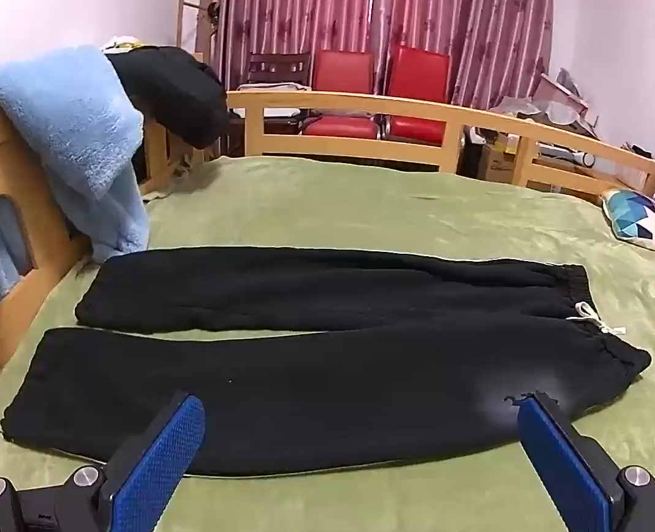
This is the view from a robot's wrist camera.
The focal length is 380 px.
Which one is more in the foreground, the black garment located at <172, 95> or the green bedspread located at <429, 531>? Should be the green bedspread.
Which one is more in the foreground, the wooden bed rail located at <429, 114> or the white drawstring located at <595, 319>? Should be the white drawstring.
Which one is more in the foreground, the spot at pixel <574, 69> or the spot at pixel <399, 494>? Should be the spot at pixel <399, 494>.
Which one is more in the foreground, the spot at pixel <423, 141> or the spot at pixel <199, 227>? Should be the spot at pixel <199, 227>.
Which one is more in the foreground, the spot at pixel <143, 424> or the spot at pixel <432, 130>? Should be the spot at pixel <143, 424>.
